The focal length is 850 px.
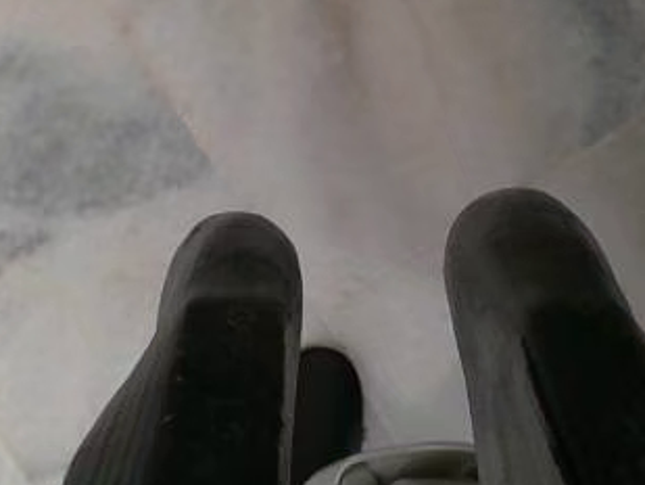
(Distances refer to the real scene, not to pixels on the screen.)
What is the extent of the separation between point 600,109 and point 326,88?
0.220 meters

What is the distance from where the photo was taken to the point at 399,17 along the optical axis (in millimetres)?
668

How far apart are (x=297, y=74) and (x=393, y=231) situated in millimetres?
144

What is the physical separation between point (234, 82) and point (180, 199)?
0.100 meters

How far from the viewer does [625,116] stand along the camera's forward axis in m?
0.678

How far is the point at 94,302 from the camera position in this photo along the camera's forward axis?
2.107ft

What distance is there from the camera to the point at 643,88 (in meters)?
0.680

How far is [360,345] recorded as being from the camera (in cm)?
65.6

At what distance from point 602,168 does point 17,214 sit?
45.7 centimetres

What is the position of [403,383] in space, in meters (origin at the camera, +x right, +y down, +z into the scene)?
(0.063, 0.108, 0.658)

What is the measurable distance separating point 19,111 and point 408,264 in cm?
32.1

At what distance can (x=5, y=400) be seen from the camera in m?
0.637

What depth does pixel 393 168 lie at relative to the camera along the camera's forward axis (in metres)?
0.663

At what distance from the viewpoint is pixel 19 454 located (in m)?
0.636

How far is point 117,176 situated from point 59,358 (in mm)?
144

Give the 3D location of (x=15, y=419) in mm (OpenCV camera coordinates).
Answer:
(-230, 132, 637)

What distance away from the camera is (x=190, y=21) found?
2.150 ft

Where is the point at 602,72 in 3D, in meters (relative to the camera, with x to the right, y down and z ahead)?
(0.225, -0.137, 0.678)
